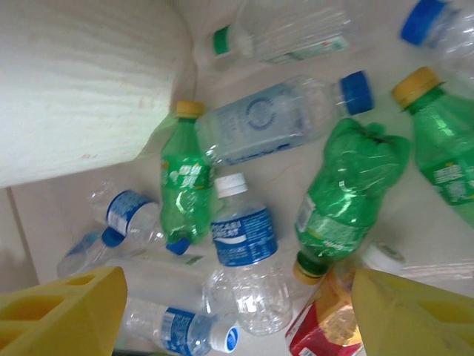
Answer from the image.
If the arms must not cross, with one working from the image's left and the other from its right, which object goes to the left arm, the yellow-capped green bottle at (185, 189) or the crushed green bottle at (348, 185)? The yellow-capped green bottle.
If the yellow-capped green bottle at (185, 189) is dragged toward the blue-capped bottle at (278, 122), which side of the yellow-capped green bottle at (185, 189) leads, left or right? Right.
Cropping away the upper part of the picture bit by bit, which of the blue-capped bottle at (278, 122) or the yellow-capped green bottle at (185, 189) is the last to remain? The yellow-capped green bottle.
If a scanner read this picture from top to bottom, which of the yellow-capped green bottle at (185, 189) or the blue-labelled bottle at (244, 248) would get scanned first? The yellow-capped green bottle.
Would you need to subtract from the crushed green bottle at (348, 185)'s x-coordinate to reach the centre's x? Yes.
